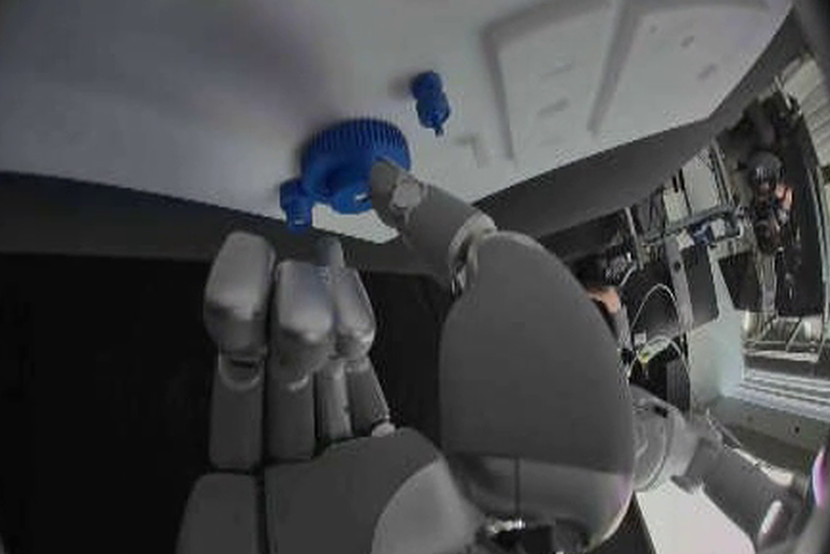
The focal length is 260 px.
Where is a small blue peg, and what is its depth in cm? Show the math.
Pixel: (432, 102)
Edges: (421, 74), (442, 136)
Size in the image = √((442 − 421)² + (136 − 74)²) = 65 px
True size ≈ 2.3 cm
Depth = focal length × true size / size in the image = 260 × 2.3 / 65 = 9.2 cm
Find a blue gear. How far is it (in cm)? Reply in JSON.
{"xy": [342, 163], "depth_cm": 11.8}
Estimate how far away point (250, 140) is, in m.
0.099
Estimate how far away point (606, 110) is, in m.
0.115
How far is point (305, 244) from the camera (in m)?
0.246
